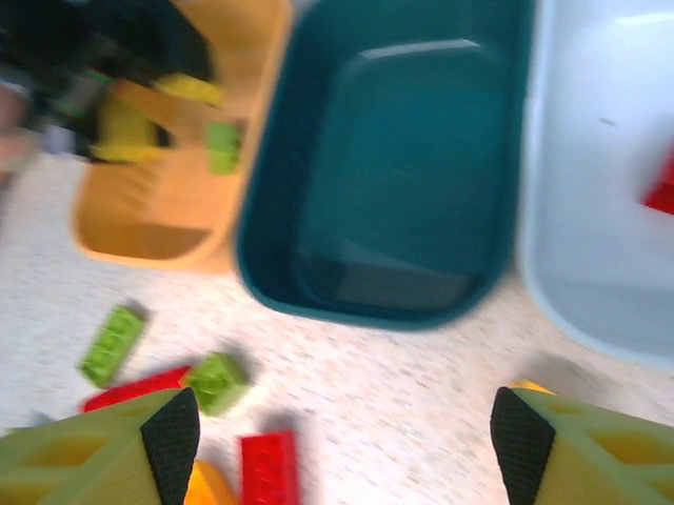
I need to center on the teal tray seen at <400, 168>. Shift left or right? Right
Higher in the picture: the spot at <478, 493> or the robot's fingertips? The robot's fingertips
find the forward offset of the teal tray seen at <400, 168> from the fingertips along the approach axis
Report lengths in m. Roughly 0.234 meters
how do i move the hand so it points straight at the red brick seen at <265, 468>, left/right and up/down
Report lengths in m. 0.047 meters left / 0.157 meters down
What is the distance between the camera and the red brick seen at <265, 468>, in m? Roughly 0.253 meters
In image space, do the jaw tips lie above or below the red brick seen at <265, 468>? Above
